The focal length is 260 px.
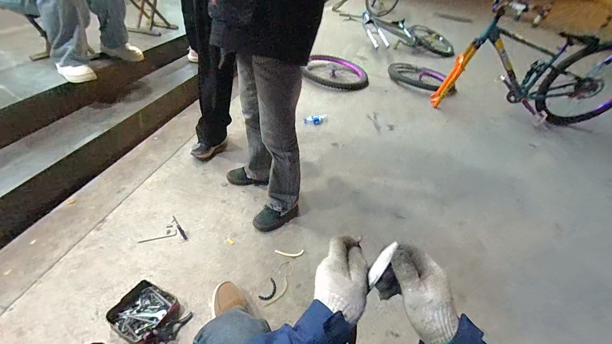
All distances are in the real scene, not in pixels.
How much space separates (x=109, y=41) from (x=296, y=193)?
1428 millimetres

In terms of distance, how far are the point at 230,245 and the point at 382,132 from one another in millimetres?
1309

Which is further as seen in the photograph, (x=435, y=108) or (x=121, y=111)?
(x=435, y=108)

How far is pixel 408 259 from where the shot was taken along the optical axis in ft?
1.253

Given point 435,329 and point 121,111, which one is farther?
point 121,111

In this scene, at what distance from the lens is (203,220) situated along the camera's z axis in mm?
1165

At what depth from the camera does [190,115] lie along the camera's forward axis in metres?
1.699

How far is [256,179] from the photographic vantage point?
129.5 centimetres

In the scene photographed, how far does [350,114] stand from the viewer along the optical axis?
2.047 meters

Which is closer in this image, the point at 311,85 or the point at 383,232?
the point at 383,232

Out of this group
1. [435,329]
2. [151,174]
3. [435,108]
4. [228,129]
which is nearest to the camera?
[435,329]

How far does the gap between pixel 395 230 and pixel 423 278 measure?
0.805 metres

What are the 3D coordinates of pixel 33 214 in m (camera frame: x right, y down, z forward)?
(-1.130, 0.177, 1.092)

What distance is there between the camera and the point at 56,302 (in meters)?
0.861

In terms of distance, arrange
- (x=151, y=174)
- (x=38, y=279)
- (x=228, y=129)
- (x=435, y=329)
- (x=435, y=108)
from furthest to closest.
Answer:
(x=435, y=108) → (x=228, y=129) → (x=151, y=174) → (x=38, y=279) → (x=435, y=329)

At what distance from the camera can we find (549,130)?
182.7 centimetres

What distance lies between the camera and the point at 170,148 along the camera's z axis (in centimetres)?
146.2

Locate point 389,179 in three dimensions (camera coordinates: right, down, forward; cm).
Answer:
(46.5, 4.3, 146.2)

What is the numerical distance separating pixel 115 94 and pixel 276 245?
1.250m

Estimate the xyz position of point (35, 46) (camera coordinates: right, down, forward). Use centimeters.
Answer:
(-171.1, -79.4, 166.6)

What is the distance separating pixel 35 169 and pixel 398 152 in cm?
171.9

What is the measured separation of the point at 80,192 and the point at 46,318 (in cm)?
54.4

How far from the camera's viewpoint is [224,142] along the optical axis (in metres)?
1.491
